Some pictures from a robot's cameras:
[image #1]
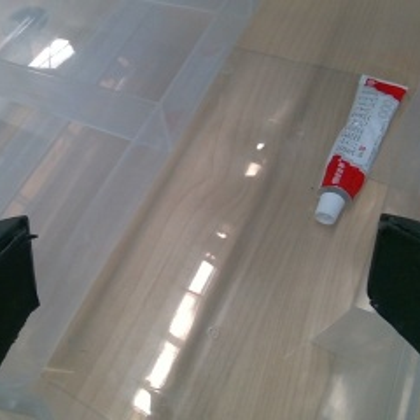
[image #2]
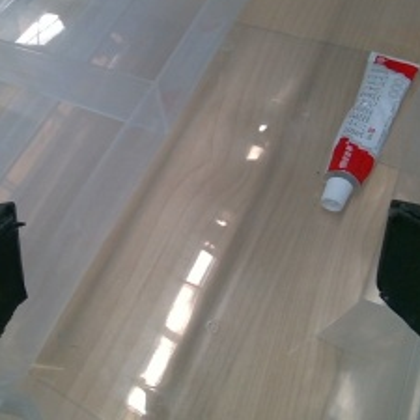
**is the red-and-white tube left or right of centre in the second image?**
Right

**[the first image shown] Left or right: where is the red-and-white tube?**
Right

